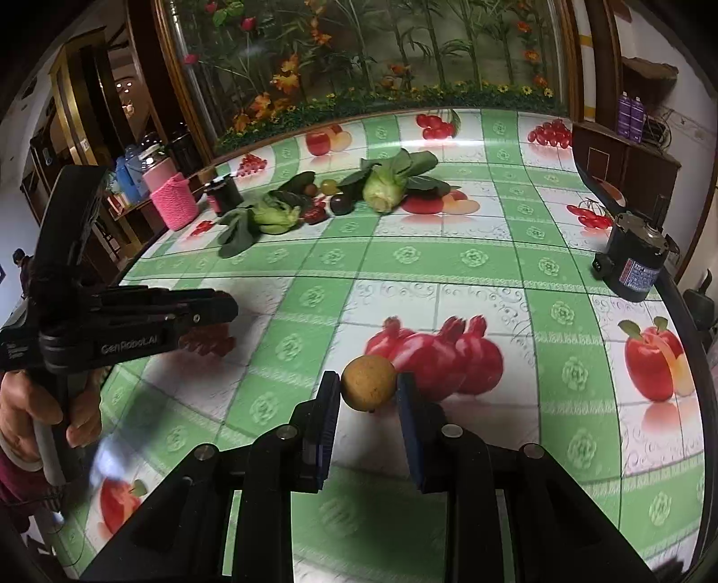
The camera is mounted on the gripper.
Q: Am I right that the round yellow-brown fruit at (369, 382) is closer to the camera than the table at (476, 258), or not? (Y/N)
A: Y
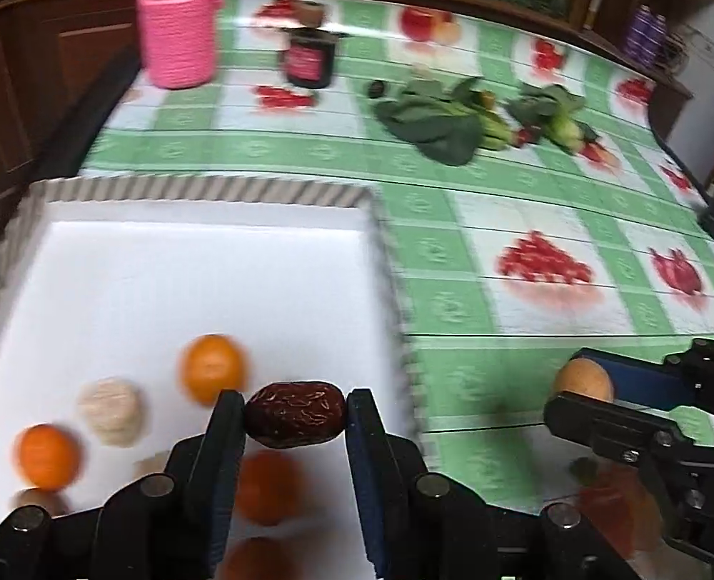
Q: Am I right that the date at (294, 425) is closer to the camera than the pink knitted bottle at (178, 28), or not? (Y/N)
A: Y
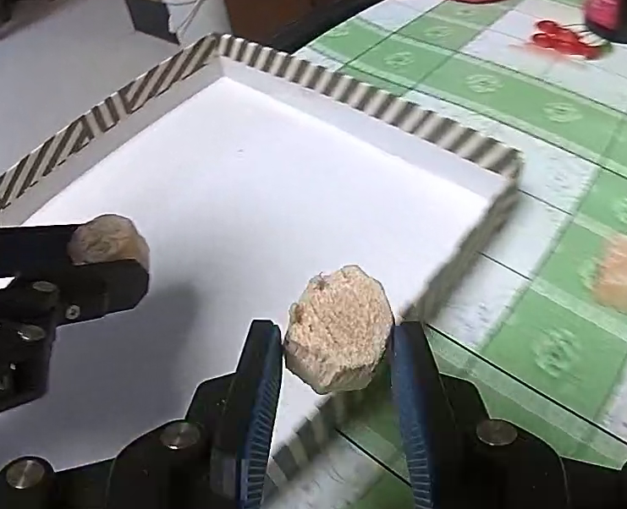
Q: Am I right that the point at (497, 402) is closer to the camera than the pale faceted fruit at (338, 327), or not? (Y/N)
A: N
